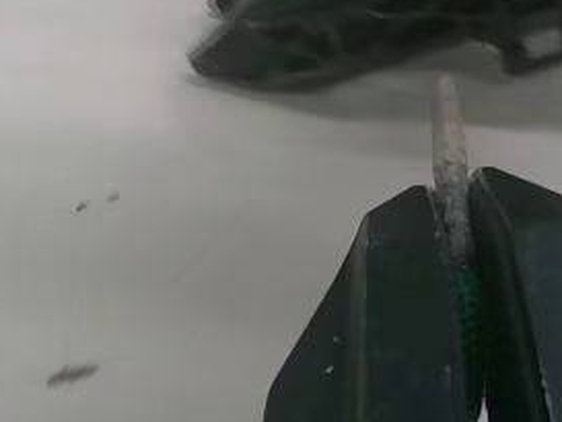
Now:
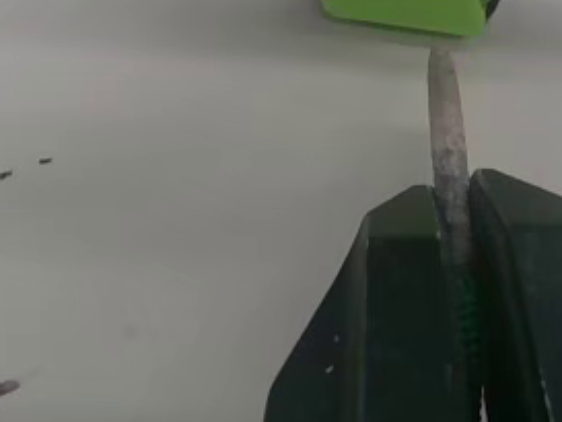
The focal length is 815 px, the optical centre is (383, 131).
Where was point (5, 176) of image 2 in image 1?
[80, 209]
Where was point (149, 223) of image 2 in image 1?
[198, 252]
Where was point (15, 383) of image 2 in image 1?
[96, 366]
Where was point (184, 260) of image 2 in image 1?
[226, 282]
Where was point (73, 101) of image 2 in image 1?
[135, 152]
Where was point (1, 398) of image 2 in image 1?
[83, 379]
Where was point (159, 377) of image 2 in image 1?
[207, 370]
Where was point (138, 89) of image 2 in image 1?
[189, 144]
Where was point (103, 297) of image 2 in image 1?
[162, 307]
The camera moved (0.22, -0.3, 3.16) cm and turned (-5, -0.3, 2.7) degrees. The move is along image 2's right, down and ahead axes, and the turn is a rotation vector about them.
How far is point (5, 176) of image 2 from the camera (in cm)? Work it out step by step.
In image 1: (80, 209)
Lens distortion: small
Without the rotation = (80, 209) rotated by (5, 0.3, -2.7) degrees = (89, 152)
Parallax in x = 89 - 5 = 84 px
Pixels from centre = 89 - 383 = -294 px
Depth = (focal length * move right - pixels from centre * move ahead) / parallax = (815 * 0.22 - (-294) * 3.16) / 84 = (179.3 - (-929.04)) / 84 = 1108.34 / 84 = 13.2 cm
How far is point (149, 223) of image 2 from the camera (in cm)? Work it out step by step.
In image 1: (198, 252)
Lens distortion: small
Without the rotation = (198, 252) rotated by (5, 0.3, -2.7) degrees = (208, 188)
Parallax in x = 208 - 149 = 59 px
Pixels from centre = 208 - 383 = -175 px
Depth = (focal length * move right - pixels from centre * move ahead) / parallax = (815 * 0.22 - (-175) * 3.16) / 59 = (179.3 - (-553)) / 59 = 732.3 / 59 = 12.4 cm
